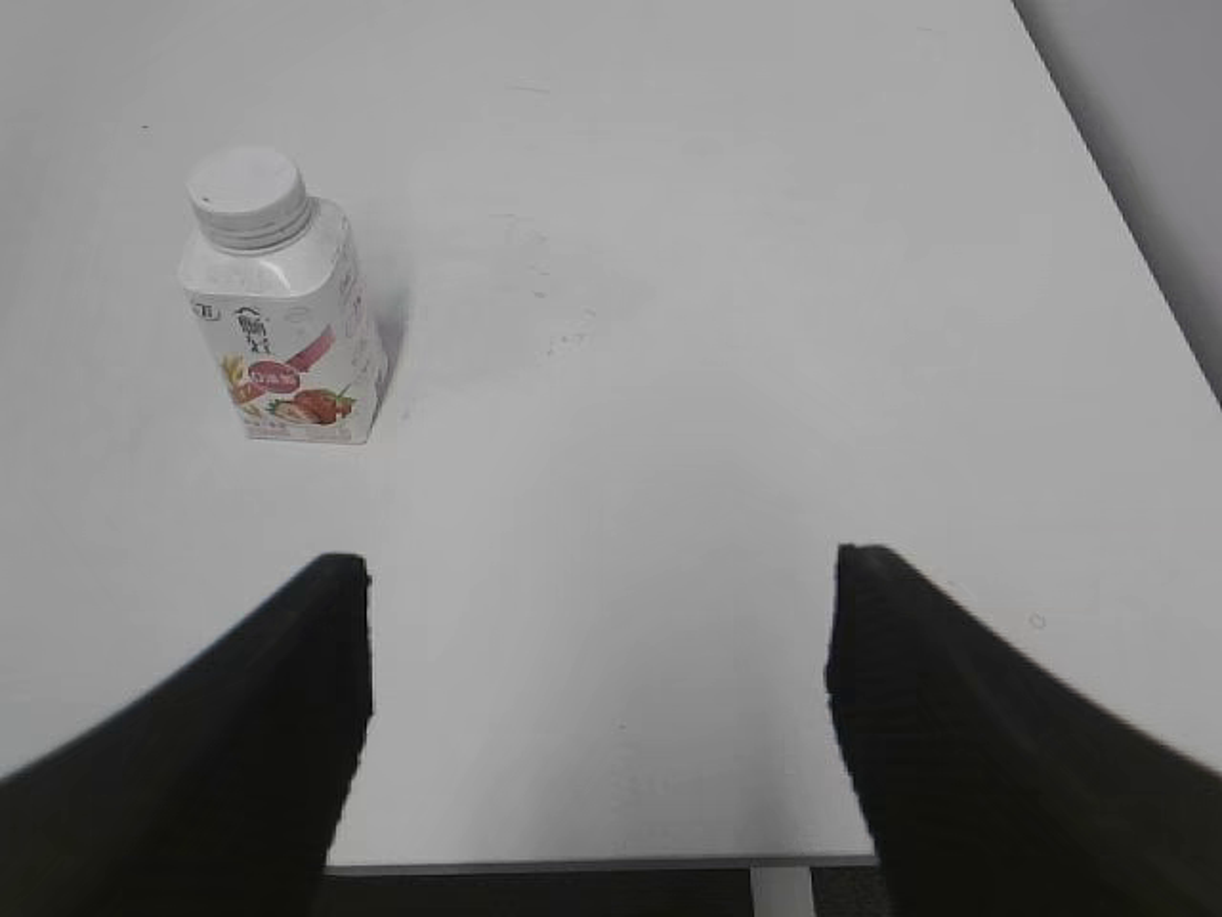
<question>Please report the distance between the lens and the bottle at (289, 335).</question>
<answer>Looks like 0.359 m.</answer>
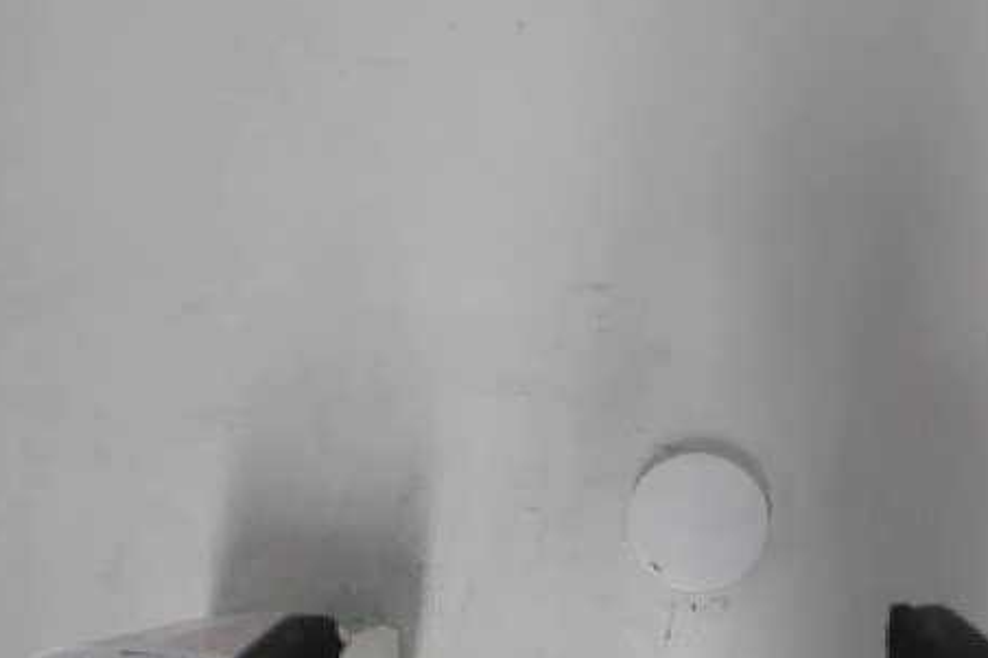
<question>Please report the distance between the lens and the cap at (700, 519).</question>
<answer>Looks like 0.297 m.</answer>
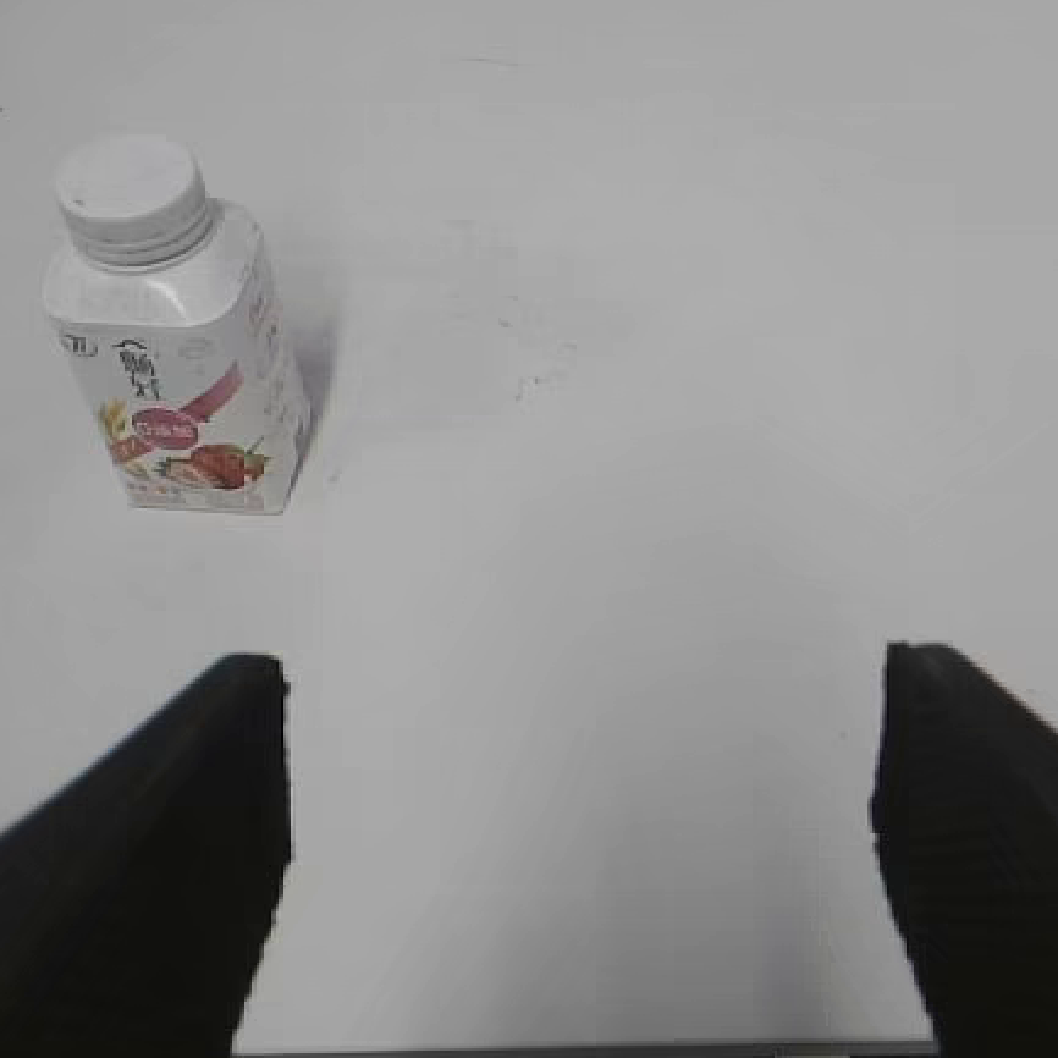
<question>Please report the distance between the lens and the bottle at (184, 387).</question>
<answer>Looks like 0.363 m.</answer>
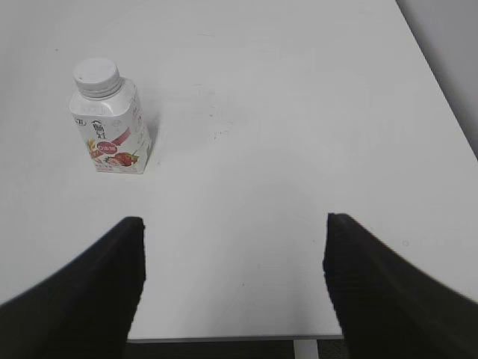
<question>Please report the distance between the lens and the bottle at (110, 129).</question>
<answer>Looks like 0.357 m.</answer>
